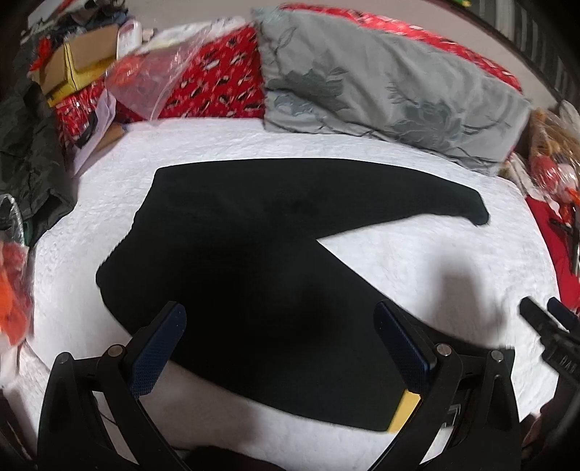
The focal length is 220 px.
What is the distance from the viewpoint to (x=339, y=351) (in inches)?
6.86

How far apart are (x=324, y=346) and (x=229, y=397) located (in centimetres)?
9.7

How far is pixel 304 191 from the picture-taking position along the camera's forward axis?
0.874ft

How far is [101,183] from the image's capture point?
32.7 centimetres

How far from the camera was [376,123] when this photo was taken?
388 mm

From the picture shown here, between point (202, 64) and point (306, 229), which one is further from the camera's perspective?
point (202, 64)

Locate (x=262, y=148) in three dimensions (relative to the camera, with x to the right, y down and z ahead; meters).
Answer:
(-0.031, -0.153, 0.360)

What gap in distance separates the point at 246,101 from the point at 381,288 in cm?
50.0

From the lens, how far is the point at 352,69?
29.2cm

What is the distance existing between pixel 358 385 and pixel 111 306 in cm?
25.2

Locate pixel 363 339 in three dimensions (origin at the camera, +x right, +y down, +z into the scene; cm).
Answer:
(7.6, 9.3, 17.9)

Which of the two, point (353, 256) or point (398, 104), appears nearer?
point (353, 256)

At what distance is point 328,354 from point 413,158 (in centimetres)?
39.2

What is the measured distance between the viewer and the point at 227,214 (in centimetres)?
25.2

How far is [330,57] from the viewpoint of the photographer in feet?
0.927

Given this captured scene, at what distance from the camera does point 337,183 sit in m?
0.276

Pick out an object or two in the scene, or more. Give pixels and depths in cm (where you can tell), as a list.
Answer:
- dull brown cardboard box [83,58]
- pants [253,261]: 21.8 cm
- plastic bag [148,79]: 40.3 cm

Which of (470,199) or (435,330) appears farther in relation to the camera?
(470,199)
